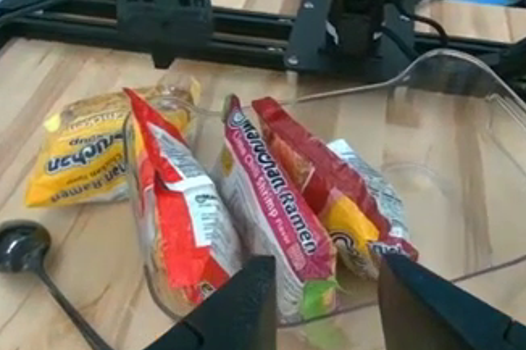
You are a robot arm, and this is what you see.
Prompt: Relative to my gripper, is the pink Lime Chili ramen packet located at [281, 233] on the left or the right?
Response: left

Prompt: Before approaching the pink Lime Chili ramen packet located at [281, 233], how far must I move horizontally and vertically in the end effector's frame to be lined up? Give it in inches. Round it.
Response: left by 1 in, down by 2 in

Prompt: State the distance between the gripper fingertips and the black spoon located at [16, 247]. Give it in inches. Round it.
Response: 13 in

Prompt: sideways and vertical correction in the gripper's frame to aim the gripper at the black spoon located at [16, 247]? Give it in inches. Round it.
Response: left by 8 in, down by 4 in

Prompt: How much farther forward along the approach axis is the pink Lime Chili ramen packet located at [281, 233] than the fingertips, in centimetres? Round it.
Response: 15 cm

